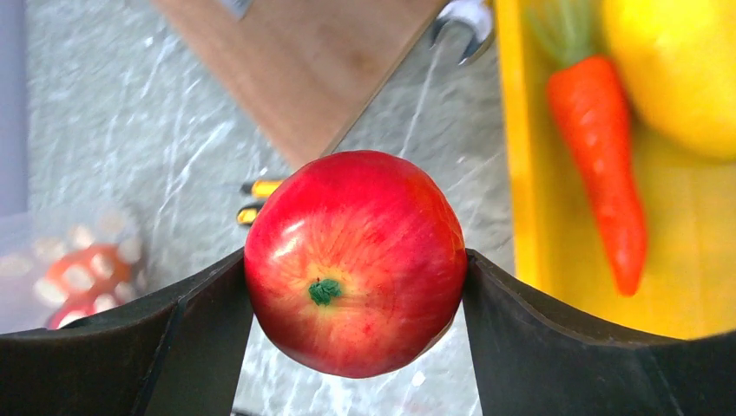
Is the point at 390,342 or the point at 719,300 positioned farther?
the point at 719,300

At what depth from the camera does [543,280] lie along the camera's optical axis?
0.22 meters

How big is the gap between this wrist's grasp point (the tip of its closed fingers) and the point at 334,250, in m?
0.04

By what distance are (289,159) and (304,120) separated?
0.125ft

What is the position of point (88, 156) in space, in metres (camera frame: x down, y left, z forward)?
(-0.072, 0.412, 0.536)

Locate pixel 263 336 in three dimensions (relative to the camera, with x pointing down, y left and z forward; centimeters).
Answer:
(13.5, 11.5, 38.7)

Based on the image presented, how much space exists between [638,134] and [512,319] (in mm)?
213

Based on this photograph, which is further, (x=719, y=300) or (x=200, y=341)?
(x=719, y=300)

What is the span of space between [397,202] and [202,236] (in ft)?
1.24

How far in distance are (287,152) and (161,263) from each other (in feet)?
0.79

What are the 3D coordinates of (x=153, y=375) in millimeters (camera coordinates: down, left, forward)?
(34, 44, 74)

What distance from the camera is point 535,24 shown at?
0.23m

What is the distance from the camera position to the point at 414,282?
11.0 cm

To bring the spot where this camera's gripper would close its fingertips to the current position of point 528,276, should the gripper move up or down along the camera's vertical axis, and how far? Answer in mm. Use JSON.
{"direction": "down", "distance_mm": 22}

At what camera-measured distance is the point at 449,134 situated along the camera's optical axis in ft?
0.98

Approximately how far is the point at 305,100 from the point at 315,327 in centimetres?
27.3

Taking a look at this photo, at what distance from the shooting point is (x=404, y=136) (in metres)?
0.32

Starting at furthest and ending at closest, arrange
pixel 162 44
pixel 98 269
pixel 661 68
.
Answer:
pixel 162 44 > pixel 98 269 > pixel 661 68

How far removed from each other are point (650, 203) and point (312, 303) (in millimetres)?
231

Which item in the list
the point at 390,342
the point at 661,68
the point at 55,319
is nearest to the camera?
the point at 390,342

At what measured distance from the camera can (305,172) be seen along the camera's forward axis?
0.402ft

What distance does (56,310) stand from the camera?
0.36m

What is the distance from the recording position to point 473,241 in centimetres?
29.0

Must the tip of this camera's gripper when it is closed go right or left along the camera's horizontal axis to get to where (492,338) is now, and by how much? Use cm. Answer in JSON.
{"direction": "right", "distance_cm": 3.8}

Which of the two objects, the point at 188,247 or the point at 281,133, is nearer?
the point at 281,133

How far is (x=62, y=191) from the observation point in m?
0.57

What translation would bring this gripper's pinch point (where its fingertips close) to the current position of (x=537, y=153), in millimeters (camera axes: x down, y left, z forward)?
(-50, -103, 74)
